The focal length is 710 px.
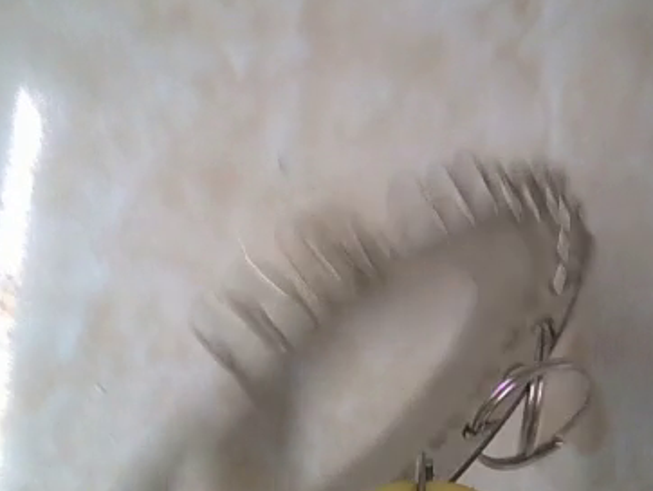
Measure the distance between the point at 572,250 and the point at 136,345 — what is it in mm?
152

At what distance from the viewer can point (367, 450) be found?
23.2cm

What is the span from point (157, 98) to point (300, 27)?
0.056 metres

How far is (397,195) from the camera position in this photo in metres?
0.249

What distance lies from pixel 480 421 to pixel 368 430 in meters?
0.038

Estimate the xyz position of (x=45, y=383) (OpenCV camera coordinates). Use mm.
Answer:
(-88, 44, 235)

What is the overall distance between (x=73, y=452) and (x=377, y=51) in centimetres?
16.9

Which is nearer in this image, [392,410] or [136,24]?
[392,410]

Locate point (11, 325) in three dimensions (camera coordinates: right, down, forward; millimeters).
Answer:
(-99, 26, 238)

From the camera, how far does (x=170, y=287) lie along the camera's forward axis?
0.242 m

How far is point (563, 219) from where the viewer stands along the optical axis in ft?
0.815

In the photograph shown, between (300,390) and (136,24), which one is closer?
(300,390)

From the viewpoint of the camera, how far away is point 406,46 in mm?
260

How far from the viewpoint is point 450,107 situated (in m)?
0.256

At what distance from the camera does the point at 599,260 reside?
0.246 meters

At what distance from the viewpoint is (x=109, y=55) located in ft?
0.842
